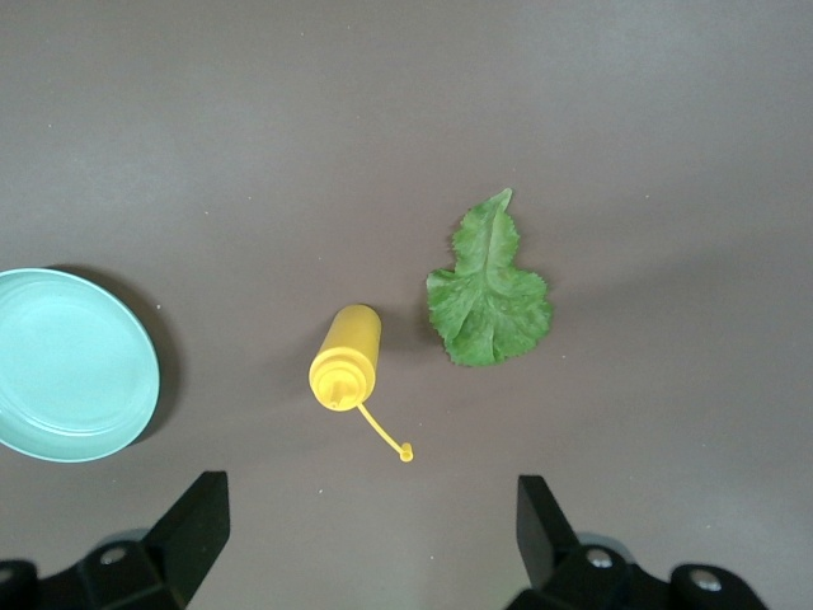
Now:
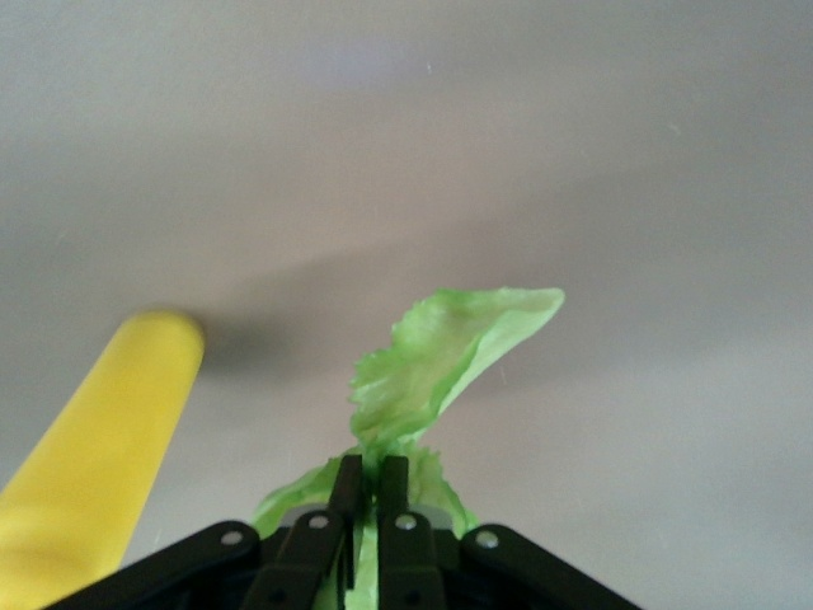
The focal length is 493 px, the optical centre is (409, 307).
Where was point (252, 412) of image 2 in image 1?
[401, 384]
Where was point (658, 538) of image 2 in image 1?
[709, 532]
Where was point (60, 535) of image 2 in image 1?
[357, 360]
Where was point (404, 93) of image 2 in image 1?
[502, 183]
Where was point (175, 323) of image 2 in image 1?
[370, 311]
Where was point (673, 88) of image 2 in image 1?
[645, 176]
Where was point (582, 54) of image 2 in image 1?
[593, 161]
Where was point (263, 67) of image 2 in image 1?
[433, 173]
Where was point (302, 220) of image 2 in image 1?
[445, 252]
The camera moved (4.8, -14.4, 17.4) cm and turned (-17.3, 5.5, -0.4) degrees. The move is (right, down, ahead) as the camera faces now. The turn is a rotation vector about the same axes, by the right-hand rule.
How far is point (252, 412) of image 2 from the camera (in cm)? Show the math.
Match in image 1: (401, 384)
Lens distortion: small
With the camera's turn undone = (401, 384) rotated by (17.3, -5.5, 0.4) degrees = (353, 234)
Shift in y = 234 - 412 = -178 px
Pixels from centre = 234 - 307 = -73 px
Depth = (focal length · move down - pixels from centre · move ahead) / shift = (493 · (-14.4) - (-73) · 17.4) / (-178) = (-7099.2 - (-1270.2)) / (-178) = -5829 / (-178) = 32.7 cm
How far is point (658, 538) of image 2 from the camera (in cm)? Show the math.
Match in image 1: (709, 532)
Lens distortion: small
With the camera's turn undone = (709, 532) rotated by (17.3, -5.5, 0.4) degrees = (626, 365)
Shift in y = 365 - 538 = -173 px
Pixels from centre = 365 - 307 = 58 px
Depth = (focal length · move down - pixels from centre · move ahead) / shift = (493 · (-14.4) - 58 · 17.4) / (-173) = (-7099.2 - 1009.2) / (-173) = -8108.4 / (-173) = 46.9 cm
